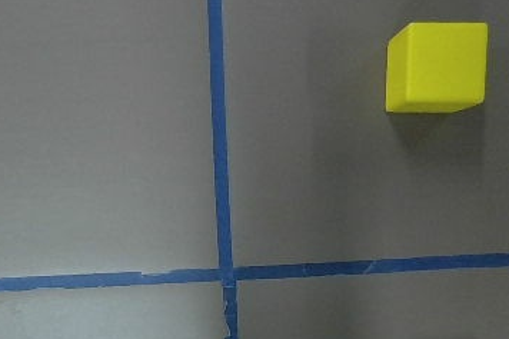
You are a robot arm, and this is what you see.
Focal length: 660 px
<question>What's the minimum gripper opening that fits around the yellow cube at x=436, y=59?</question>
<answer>6.0 centimetres</answer>
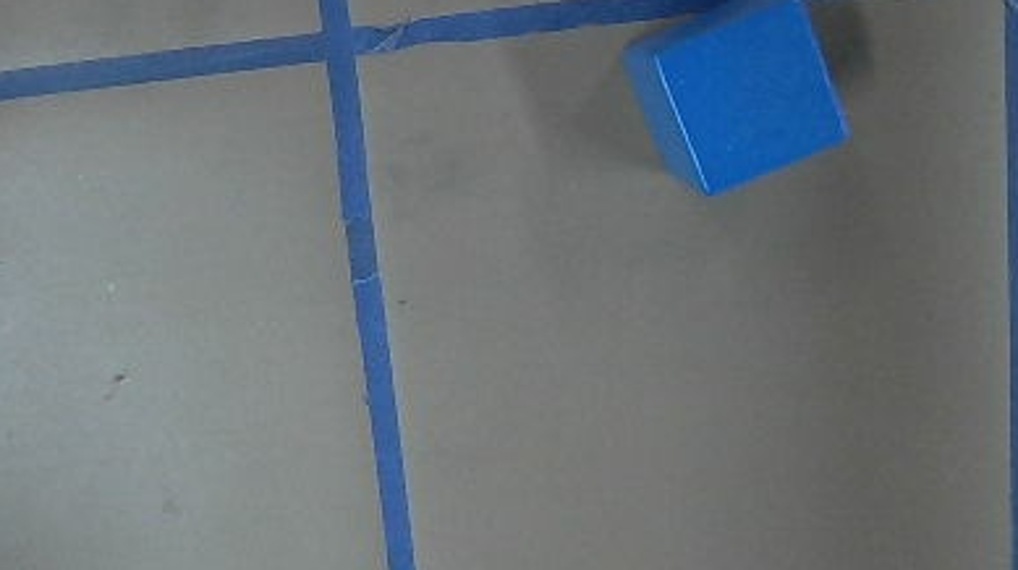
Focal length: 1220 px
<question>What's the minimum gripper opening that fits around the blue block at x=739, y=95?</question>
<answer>5.8 centimetres</answer>
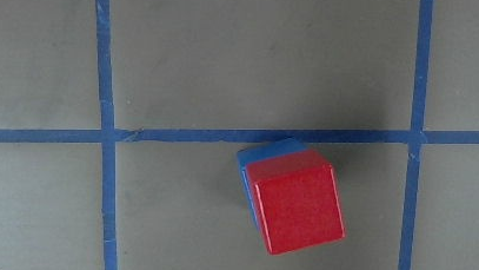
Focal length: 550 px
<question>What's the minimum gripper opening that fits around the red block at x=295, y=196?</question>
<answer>5.0 centimetres</answer>
